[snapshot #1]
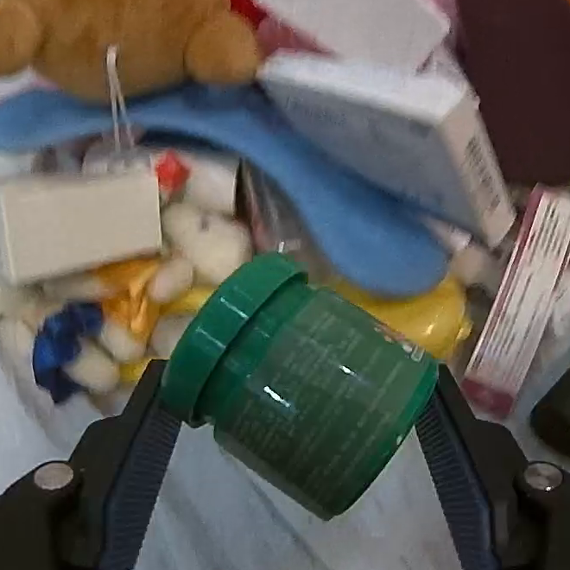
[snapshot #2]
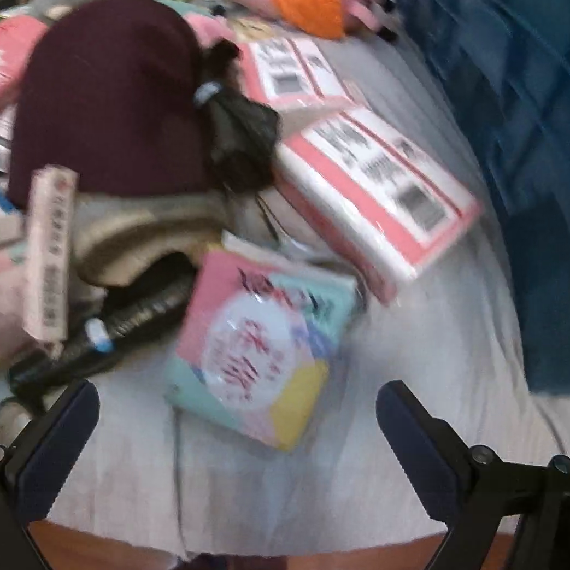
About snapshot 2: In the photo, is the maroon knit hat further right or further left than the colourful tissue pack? left
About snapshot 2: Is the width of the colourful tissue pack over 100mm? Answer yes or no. no
